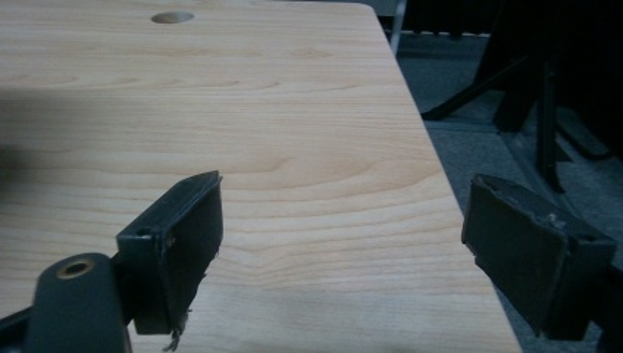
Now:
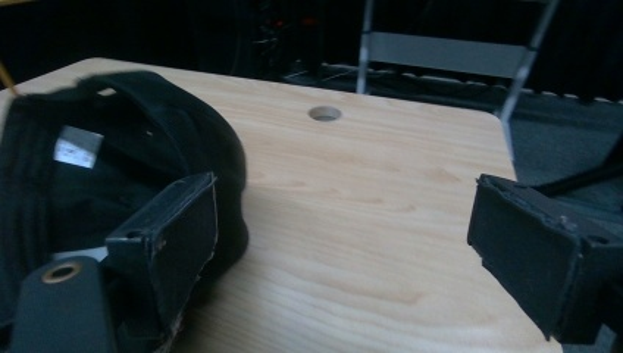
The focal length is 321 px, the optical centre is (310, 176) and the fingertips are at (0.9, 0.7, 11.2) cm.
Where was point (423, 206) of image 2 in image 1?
[290, 80]
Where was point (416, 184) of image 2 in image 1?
[281, 63]
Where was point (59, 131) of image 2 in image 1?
out of view
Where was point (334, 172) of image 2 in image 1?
[178, 64]
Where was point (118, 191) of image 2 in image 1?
out of view
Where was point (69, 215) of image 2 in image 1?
out of view
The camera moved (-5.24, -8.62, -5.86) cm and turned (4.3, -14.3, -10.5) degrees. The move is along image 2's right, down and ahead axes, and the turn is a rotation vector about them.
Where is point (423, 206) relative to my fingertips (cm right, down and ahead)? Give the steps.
In image 1: (290, 80)
Lens distortion: small
Without the rotation = (290, 80) rotated by (-4.3, 14.3, 10.5) degrees = (386, 109)
Disparity in y = 109 - 206 = -97 px
Pixels from centre = 109 - 176 = -67 px
Depth = (focal length * move down - pixels from centre * move ahead) / disparity = (321 * (-8.62) - (-67) * (-5.86)) / (-97) = (-2767.02 - 392.62) / (-97) = -3159.64 / (-97) = 32.6 cm
Right of the camera = (x - centre x) * depth / focal length = (423 - 310) * 32.6 / 321 = 11.5 cm
Down from the camera = (y - centre y) * depth / focal length = (206 - 176) * 32.6 / 321 = 3.0 cm
From the fingertips = (right, down, depth) - fingertips = (11.5, 3.0, 32.6) - (0.9, 0.7, 11.2) = (10.6, 2.3, 21.4) cm
Would closing now pinch that exact spot? no
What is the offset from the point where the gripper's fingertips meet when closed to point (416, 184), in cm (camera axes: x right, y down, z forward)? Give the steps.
In image 1: (281, 63)
Lens distortion: small
Without the rotation = (281, 63) rotated by (-4.3, 14.3, 10.5) degrees = (380, 92)
Disparity in y = 92 - 184 = -92 px
Pixels from centre = 92 - 176 = -84 px
Depth = (focal length * move down - pixels from centre * move ahead) / disparity = (321 * (-8.62) - (-84) * (-5.86)) / (-92) = (-2767.02 - 492.24) / (-92) = -3259.26 / (-92) = 35.4 cm
Right of the camera = (x - centre x) * depth / focal length = (416 - 310) * 35.4 / 321 = 11.7 cm
Down from the camera = (y - centre y) * depth / focal length = (184 - 176) * 35.4 / 321 = 0.9 cm
From the fingertips = (right, down, depth) - fingertips = (11.7, 0.9, 35.4) - (0.9, 0.7, 11.2) = (10.8, 0.2, 24.2) cm
Would closing now pinch that exact spot? no
